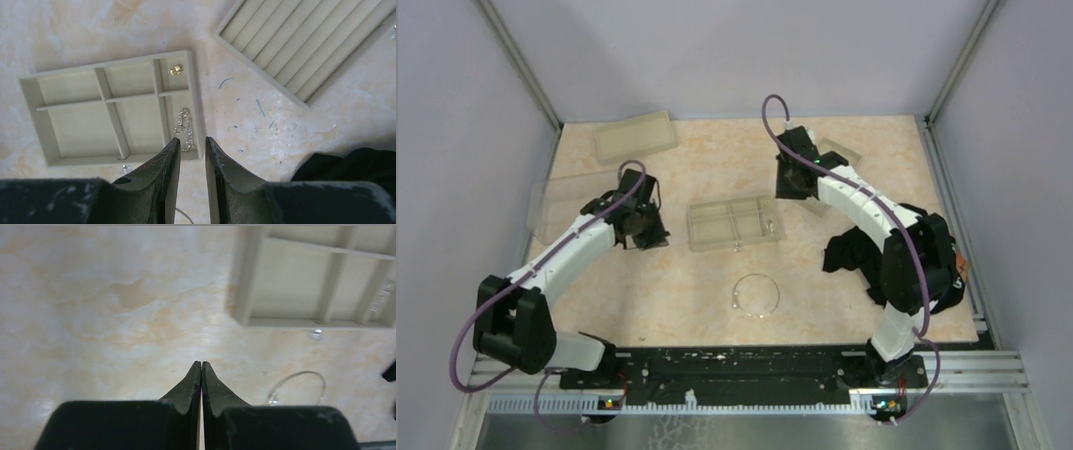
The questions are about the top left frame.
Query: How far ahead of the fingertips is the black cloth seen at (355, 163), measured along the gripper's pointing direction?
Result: Approximately 22 millimeters.
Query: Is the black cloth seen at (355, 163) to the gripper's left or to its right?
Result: Right.
